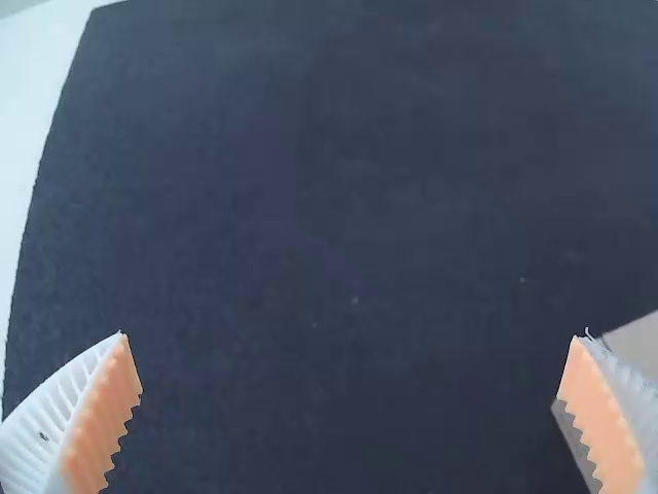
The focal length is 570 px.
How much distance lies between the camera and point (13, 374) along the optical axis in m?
0.355

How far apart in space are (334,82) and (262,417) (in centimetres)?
36.7

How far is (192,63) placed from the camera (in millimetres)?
606

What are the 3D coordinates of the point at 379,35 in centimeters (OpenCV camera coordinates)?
(3.0, -26.8, 64.2)

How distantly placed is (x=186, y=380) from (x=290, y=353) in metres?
0.075

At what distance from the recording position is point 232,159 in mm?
500

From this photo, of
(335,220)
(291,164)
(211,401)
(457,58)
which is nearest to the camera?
(211,401)

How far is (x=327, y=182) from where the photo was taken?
481 mm

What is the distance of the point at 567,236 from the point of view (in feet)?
1.476

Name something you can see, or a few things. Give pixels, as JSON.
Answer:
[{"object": "box", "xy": [637, 341]}]

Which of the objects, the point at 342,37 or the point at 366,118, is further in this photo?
the point at 342,37

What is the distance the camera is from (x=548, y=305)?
407mm

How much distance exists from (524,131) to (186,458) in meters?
0.429

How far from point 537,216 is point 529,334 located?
0.393 ft

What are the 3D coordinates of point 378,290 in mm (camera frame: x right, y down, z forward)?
(17, 24, 414)

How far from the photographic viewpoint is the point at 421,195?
475 mm

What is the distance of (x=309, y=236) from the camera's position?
445mm

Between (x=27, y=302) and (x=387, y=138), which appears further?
(x=387, y=138)
